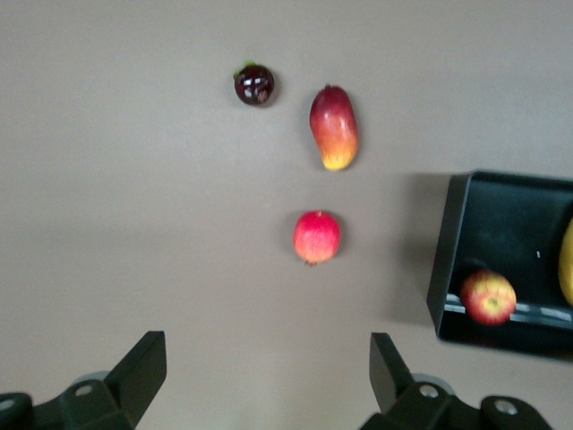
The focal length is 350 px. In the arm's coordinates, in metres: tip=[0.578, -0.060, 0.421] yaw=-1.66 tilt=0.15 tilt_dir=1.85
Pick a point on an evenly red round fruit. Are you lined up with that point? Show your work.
Evenly red round fruit: pixel (317, 236)
Spot straight below the gripper: (316, 226)
Error right in the image ~ 0.001 m
Error up in the image ~ -0.015 m
Image right, in the arm's axes = (cos(yaw), sin(yaw)) = (cos(-1.66), sin(-1.66)) = (-0.089, -0.996)
Image up, in the arm's axes = (-sin(yaw), cos(yaw)) = (0.996, -0.089)
Move = error right * image right + error up * image up = 0.001 * (-0.089, -0.996) + (-0.015) * (0.996, -0.089) = (-0.015, 0.000) m
Target = tip + move = (0.578, -0.060) + (-0.015, 0.000) = (0.563, -0.060) m
Length of the move = sqrt((-0.015)**2 + 0.000**2) = 0.015 m
Lined up (within 0.02 m)? 0.015 < 0.02, so yes
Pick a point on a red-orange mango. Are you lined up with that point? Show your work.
Red-orange mango: pixel (334, 126)
Spot straight below the gripper: (316, 226)
Error right in the image ~ 0.027 m
Error up in the image ~ 0.143 m
Image right, in the arm's axes = (cos(yaw), sin(yaw)) = (cos(-1.66), sin(-1.66)) = (-0.089, -0.996)
Image up, in the arm's axes = (-sin(yaw), cos(yaw)) = (0.996, -0.089)
Move = error right * image right + error up * image up = 0.027 * (-0.089, -0.996) + 0.143 * (0.996, -0.089) = (0.140, -0.040) m
Target = tip + move = (0.578, -0.060) + (0.140, -0.040) = (0.718, -0.100) m
Length of the move = sqrt(0.140**2 + (-0.040)**2) = 0.146 m
Lined up (within 0.02 m)? 0.146 >= 0.02, so no
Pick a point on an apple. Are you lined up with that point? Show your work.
Apple: pixel (489, 297)
Spot straight below the gripper: (316, 226)
Error right in the image ~ 0.247 m
Error up in the image ~ -0.104 m
Image right, in the arm's axes = (cos(yaw), sin(yaw)) = (cos(-1.66), sin(-1.66)) = (-0.089, -0.996)
Image up, in the arm's axes = (-sin(yaw), cos(yaw)) = (0.996, -0.089)
Move = error right * image right + error up * image up = 0.247 * (-0.089, -0.996) + (-0.104) * (0.996, -0.089) = (-0.126, -0.237) m
Target = tip + move = (0.578, -0.060) + (-0.126, -0.237) = (0.452, -0.297) m
Length of the move = sqrt((-0.126)**2 + (-0.237)**2) = 0.268 m
Lined up (within 0.02 m)? 0.268 >= 0.02, so no
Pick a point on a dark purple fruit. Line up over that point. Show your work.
Dark purple fruit: pixel (255, 85)
Spot straight below the gripper: (316, 226)
Error right in the image ~ -0.087 m
Error up in the image ~ 0.207 m
Image right, in the arm's axes = (cos(yaw), sin(yaw)) = (cos(-1.66), sin(-1.66)) = (-0.089, -0.996)
Image up, in the arm's axes = (-sin(yaw), cos(yaw)) = (0.996, -0.089)
Move = error right * image right + error up * image up = -0.087 * (-0.089, -0.996) + 0.207 * (0.996, -0.089) = (0.214, 0.068) m
Target = tip + move = (0.578, -0.060) + (0.214, 0.068) = (0.792, 0.008) m
Length of the move = sqrt(0.214**2 + 0.068**2) = 0.225 m
Lined up before the move (within 0.02 m)? 0.225 >= 0.02, so no
